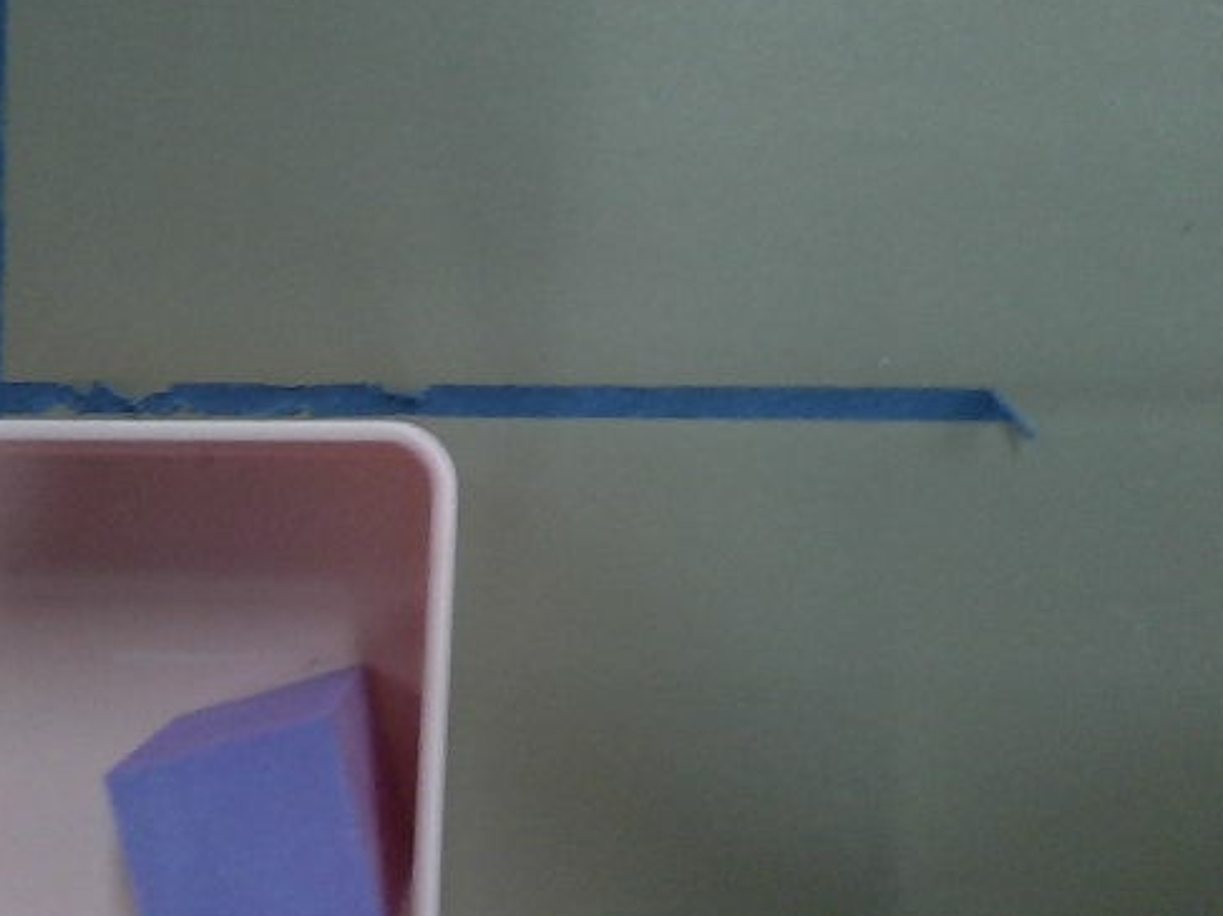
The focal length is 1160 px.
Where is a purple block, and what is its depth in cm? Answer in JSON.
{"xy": [250, 809], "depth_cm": 28.7}
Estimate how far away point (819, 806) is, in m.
0.35
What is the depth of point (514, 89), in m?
0.36
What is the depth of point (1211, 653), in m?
0.35
